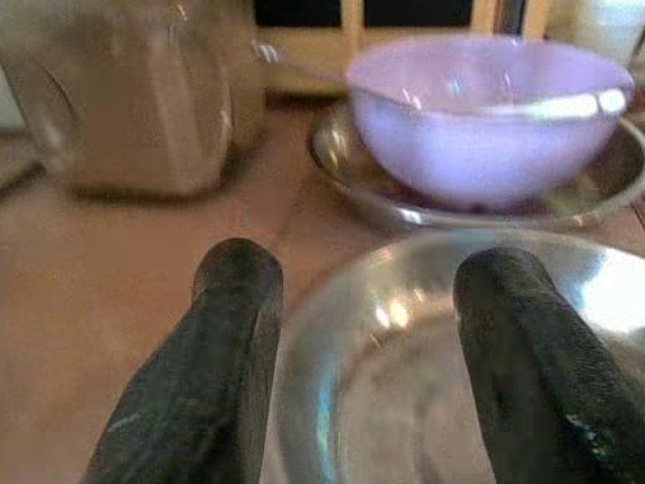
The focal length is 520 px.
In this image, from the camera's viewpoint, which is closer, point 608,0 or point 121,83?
point 121,83

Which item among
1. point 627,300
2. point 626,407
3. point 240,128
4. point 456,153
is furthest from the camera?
point 240,128

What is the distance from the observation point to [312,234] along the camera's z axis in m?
0.27

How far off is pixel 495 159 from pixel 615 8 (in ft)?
0.75

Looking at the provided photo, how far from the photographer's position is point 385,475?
15.5cm

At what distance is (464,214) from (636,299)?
9.4cm

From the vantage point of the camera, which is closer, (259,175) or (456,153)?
(456,153)

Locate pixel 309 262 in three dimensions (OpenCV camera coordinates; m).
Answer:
(-0.007, 0.010, 0.248)

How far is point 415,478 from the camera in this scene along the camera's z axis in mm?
154

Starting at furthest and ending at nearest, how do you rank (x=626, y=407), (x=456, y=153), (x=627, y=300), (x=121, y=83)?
(x=121, y=83), (x=456, y=153), (x=627, y=300), (x=626, y=407)

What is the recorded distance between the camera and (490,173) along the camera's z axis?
227 millimetres

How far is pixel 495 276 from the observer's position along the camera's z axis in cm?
8.8

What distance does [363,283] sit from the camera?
195 mm

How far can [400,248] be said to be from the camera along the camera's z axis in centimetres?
20.1

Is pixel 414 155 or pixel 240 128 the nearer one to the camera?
pixel 414 155

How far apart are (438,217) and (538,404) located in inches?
6.24

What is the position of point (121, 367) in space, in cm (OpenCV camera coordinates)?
(-8.0, 5.0, 20.3)

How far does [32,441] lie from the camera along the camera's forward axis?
0.18 m

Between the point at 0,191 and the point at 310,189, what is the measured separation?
204 millimetres

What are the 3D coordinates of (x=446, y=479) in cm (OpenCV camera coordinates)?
(3.8, 7.2, 15.3)

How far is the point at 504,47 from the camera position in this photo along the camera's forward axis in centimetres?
31.3

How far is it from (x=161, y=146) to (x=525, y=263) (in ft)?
0.74

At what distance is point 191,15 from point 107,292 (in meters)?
0.14
